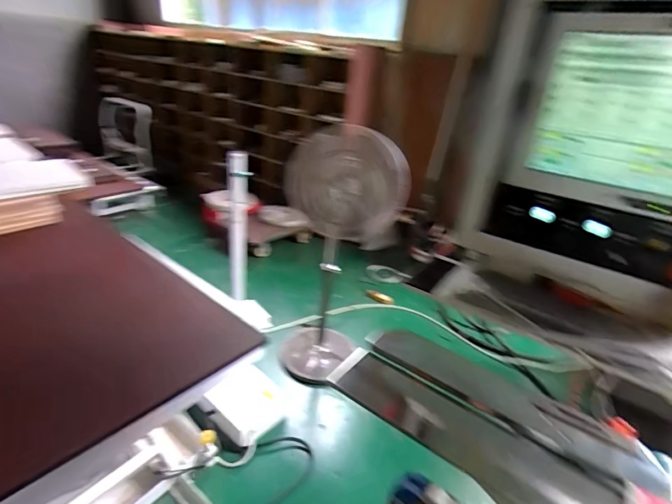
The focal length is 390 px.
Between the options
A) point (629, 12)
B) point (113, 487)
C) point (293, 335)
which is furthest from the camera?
point (293, 335)

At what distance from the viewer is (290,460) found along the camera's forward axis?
1627mm

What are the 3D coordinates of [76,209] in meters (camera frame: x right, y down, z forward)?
(-1.053, -0.172, 1.561)

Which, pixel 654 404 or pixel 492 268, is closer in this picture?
pixel 492 268

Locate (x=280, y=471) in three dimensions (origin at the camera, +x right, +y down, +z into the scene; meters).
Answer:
(-0.226, 0.902, 1.581)

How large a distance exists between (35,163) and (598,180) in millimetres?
1874

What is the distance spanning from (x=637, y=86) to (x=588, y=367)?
6.411 feet

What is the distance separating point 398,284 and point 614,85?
2261 mm

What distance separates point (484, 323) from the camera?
2450 mm

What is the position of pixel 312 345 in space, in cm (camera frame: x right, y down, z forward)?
(-14.0, 54.5, 225.9)

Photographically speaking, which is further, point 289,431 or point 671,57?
point 289,431

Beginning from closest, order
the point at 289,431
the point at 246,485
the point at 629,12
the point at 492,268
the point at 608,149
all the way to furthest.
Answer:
the point at 629,12 < the point at 608,149 < the point at 492,268 < the point at 246,485 < the point at 289,431

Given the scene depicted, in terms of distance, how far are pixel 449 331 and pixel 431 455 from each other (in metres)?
1.281

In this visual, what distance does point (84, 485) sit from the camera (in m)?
1.321

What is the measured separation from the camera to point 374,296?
2827 mm

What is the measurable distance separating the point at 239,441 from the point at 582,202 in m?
1.507

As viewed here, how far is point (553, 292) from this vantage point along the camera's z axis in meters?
0.852

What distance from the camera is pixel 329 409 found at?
188.0 centimetres

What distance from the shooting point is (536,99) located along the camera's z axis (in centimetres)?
83.8

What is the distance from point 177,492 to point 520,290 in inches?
55.47

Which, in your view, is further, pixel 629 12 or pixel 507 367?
pixel 507 367

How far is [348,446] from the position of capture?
5.663 feet

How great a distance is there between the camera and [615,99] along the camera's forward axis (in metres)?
0.712
